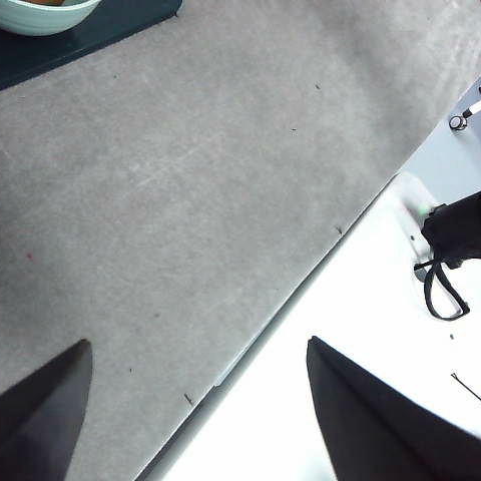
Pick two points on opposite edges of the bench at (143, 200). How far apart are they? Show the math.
Actual size: about 25.4 cm
Edge pixels: (12, 88), (274, 312)
Apparent size = sqrt((274 - 12)^2 + (312 - 88)^2) = 345 px
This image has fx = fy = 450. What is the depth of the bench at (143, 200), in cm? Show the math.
Depth = focal length * actual size / apparent size = 450 * 25.4 / 345 = 33.1 cm
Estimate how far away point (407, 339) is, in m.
0.43
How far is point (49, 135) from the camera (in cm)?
31.7
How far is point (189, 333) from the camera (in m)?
0.32
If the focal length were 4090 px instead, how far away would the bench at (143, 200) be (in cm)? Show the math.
Depth = focal length * actual size / apparent size = 4090 * 25.4 / 345 = 301.1 cm
